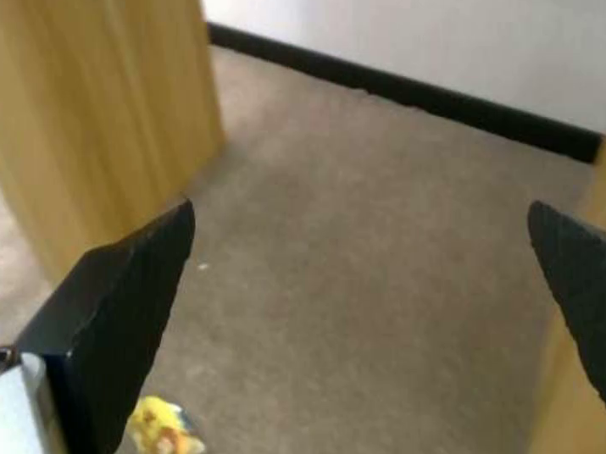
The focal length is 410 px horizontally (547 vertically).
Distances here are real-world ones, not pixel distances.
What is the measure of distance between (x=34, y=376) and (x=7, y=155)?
1.959 ft

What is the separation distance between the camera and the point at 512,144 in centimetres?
79.4

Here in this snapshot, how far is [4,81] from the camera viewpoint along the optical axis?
0.530 meters

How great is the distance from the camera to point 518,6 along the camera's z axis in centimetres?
70.0

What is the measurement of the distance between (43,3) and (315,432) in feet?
1.773

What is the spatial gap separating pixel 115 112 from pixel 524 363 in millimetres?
669

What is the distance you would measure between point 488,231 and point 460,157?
0.539ft

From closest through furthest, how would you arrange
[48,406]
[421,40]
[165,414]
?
[48,406] → [165,414] → [421,40]

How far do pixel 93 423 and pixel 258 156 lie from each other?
794 mm

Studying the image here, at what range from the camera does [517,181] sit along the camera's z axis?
731 mm

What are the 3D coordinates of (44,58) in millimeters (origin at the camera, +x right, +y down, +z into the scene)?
(-343, -168, 561)

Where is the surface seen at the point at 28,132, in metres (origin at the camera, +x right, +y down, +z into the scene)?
(-0.366, -0.095, 0.567)

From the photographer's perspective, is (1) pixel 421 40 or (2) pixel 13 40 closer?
(2) pixel 13 40

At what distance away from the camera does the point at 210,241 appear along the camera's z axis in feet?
2.391

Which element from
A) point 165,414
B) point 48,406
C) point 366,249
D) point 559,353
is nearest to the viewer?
point 48,406

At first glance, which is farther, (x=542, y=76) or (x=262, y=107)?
(x=262, y=107)

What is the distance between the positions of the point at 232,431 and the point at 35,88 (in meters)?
0.428

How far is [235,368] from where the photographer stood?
57.9 cm

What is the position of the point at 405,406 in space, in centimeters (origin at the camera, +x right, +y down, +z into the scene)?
(13.2, 17.3, 51.6)

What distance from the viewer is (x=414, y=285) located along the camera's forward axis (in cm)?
62.5

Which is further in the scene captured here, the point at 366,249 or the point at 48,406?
the point at 366,249

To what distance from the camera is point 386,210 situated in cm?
72.6

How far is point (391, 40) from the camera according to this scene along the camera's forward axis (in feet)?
2.861
